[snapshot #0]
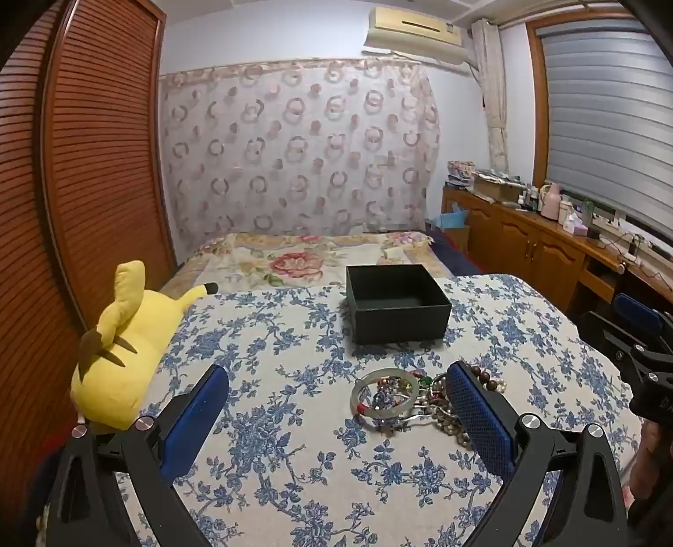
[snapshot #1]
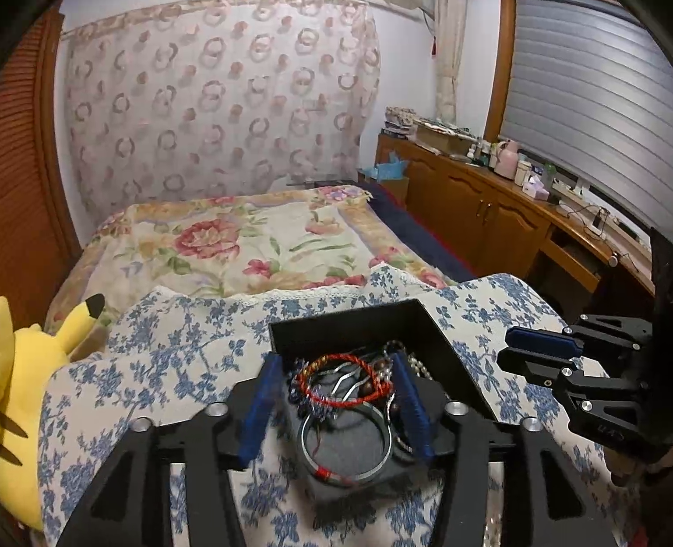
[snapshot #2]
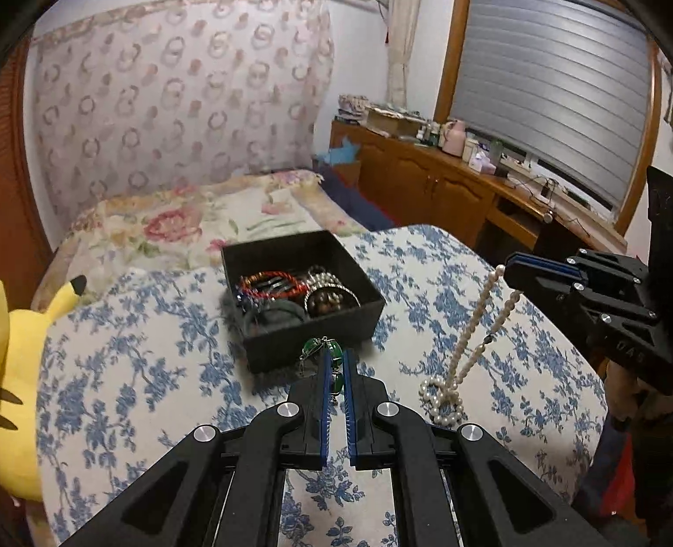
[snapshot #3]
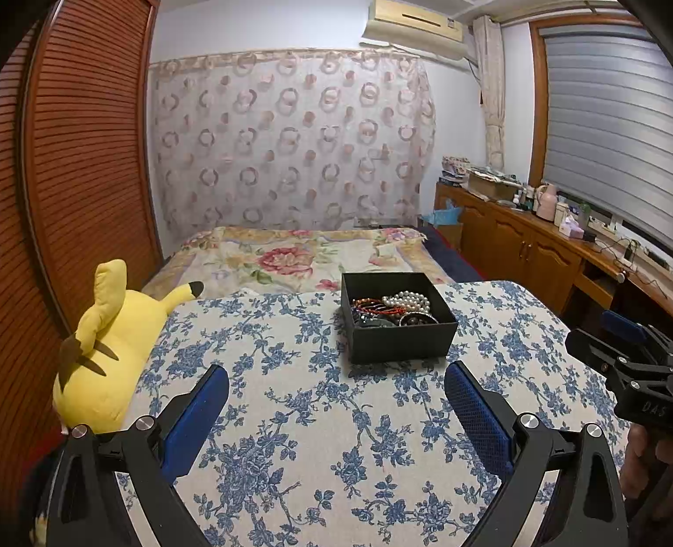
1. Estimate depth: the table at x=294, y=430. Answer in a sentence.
From where the picture was taken, the table at x=294, y=430 is about 22.7 cm away.
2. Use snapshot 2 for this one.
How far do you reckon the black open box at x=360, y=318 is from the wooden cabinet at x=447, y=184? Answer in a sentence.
Measured point to point, the black open box at x=360, y=318 and the wooden cabinet at x=447, y=184 are 138.5 cm apart.
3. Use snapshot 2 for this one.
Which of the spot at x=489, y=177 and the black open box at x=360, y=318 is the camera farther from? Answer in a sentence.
In terms of distance to the camera, between the spot at x=489, y=177 and the black open box at x=360, y=318 the larger belongs to the spot at x=489, y=177.
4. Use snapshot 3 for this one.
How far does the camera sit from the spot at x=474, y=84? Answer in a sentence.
From the look of it, the spot at x=474, y=84 is 180.5 cm from the camera.
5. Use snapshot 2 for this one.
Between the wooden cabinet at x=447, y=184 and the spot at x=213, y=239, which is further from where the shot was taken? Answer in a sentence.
Looking at the spot at x=213, y=239 and the wooden cabinet at x=447, y=184, the one further back is the wooden cabinet at x=447, y=184.
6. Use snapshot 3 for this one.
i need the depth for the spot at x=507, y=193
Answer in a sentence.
Along the camera's viewing axis, the spot at x=507, y=193 is 156.4 cm out.
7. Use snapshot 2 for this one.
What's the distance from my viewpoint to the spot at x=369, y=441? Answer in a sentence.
Looking through the camera, the spot at x=369, y=441 is about 6.7 cm away.
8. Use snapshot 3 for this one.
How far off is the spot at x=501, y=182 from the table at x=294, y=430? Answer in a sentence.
The direct distance between the table at x=294, y=430 and the spot at x=501, y=182 works out to 189.9 cm.
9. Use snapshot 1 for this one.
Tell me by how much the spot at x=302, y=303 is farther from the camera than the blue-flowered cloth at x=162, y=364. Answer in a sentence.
The spot at x=302, y=303 sits deeper in the scene than the blue-flowered cloth at x=162, y=364, by 44.8 cm.
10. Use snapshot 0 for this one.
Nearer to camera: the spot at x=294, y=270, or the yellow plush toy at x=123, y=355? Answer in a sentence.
Between the spot at x=294, y=270 and the yellow plush toy at x=123, y=355, the one that comes first in depth is the yellow plush toy at x=123, y=355.
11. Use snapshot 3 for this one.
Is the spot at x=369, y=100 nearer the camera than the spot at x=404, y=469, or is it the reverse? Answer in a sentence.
In the depth comparison of the spot at x=369, y=100 and the spot at x=404, y=469, the closer one is the spot at x=404, y=469.
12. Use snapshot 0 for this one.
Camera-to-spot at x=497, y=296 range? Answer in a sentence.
The spot at x=497, y=296 lies at roughly 44.8 cm from the camera.
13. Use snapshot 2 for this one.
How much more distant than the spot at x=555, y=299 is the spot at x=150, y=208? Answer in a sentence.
The range offset of the spot at x=150, y=208 beyond the spot at x=555, y=299 is 88.2 cm.
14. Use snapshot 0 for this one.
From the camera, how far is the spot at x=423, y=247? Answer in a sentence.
The spot at x=423, y=247 is at a depth of 142.4 cm.
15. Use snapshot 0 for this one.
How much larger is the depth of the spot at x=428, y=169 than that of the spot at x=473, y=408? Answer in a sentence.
Measured from the camera, the spot at x=428, y=169 sits behind the spot at x=473, y=408 by 206.4 cm.
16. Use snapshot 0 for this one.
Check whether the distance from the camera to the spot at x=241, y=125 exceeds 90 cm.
yep
